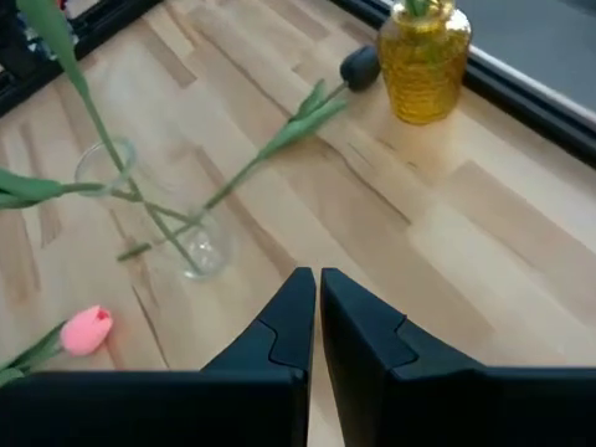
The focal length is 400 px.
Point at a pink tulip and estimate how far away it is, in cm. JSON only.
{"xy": [85, 330], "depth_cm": 34.4}
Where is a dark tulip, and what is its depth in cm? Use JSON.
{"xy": [360, 68], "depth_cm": 38.0}
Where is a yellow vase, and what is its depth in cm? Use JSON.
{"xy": [421, 42], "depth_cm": 29.5}
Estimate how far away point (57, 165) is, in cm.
49.9
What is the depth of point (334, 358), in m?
0.086
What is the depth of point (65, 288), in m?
0.405
